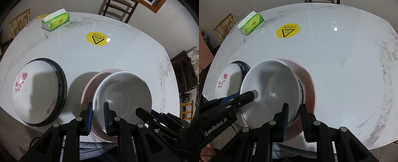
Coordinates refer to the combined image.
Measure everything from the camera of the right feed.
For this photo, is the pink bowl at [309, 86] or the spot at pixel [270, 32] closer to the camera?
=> the pink bowl at [309, 86]
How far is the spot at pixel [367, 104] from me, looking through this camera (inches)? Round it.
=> 7 in
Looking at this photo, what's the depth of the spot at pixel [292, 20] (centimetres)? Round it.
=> 34 cm
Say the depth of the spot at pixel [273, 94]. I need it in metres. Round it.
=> 0.17 m
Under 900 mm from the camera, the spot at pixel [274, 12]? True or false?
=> true
